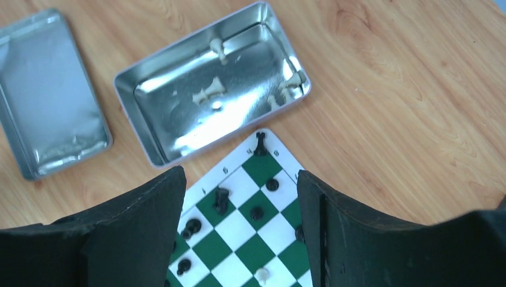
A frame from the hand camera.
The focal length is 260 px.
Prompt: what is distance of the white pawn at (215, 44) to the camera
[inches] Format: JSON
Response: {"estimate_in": 12.2}

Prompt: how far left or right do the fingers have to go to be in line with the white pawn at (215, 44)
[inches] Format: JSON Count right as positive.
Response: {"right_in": -1.5}

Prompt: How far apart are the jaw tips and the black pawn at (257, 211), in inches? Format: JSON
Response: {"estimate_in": 6.9}

